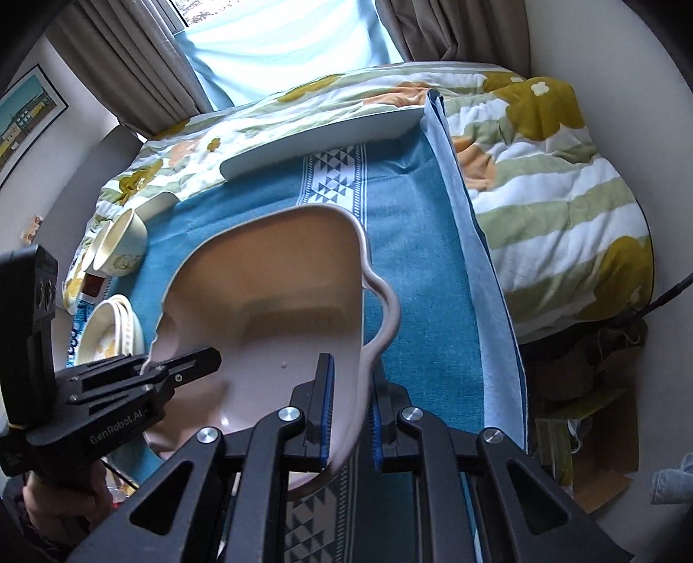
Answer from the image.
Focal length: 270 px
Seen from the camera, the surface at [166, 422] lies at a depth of 12.1 cm.
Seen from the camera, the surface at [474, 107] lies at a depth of 48.9 cm.
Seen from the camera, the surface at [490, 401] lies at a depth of 13.1 cm.
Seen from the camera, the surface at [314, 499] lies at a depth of 13.3 cm.
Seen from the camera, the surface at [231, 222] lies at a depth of 27.8 cm.
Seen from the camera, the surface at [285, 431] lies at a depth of 7.1 cm.
